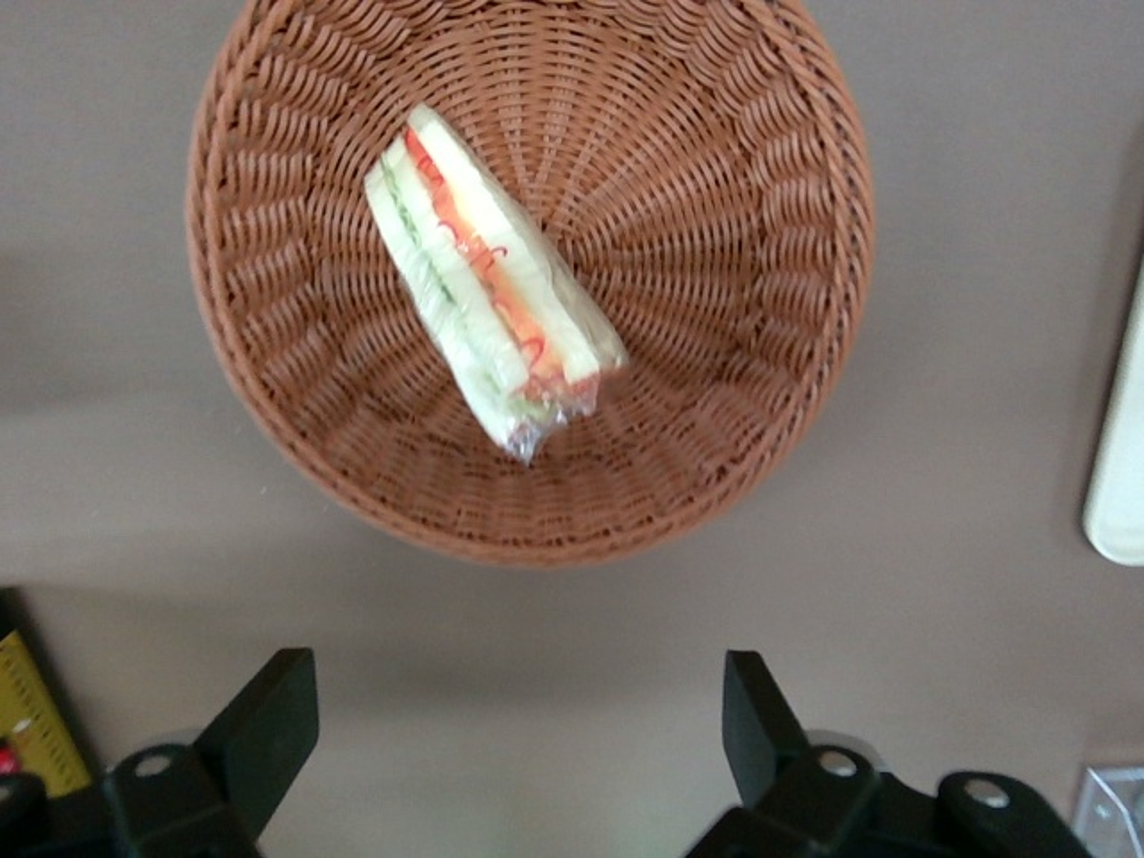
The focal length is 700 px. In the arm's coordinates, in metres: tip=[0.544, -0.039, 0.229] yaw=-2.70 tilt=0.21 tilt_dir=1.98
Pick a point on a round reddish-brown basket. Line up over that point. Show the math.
Round reddish-brown basket: at (676, 138)
Going straight down, the gripper lands at: (554, 382)
Gap right in the picture ≈ 0.059 m
Gap up in the picture ≈ 0.119 m
Picture right, in the arm's axes = (cos(yaw), sin(yaw)) = (cos(-2.70), sin(-2.70)) = (-0.904, -0.427)
Picture up, in the arm's axes = (-sin(yaw), cos(yaw)) = (0.427, -0.904)
Move = gap right × picture right + gap up × picture up = 0.059 × (-0.904, -0.427) + 0.119 × (0.427, -0.904) = (-0.003, -0.133) m
New position = tip + move = (0.544, -0.039) + (-0.003, -0.133) = (0.541, -0.172) m
Length of the move = √((-0.003)² + (-0.133)²) = 0.133 m
Lined up before moving (within 0.02 m)? 0.133 ≥ 0.02, so no
